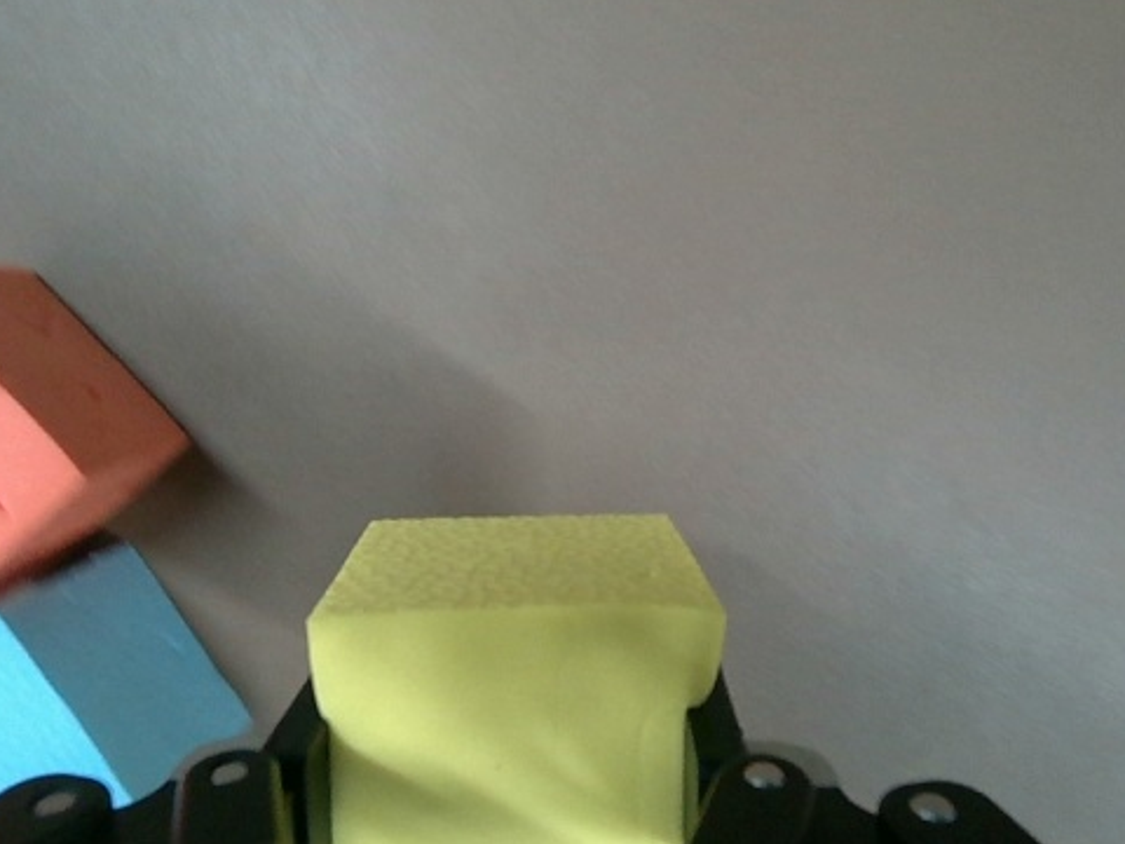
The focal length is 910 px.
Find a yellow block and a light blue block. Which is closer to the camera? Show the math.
Yellow block: at (514, 666), depth ~ 13.4 cm
Light blue block: at (83, 678), depth ~ 19.9 cm
Comparison: 13.4 < 19.9
Closer to the camera: yellow block
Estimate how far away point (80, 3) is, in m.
0.234
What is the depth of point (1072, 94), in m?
0.248
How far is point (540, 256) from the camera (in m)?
0.245
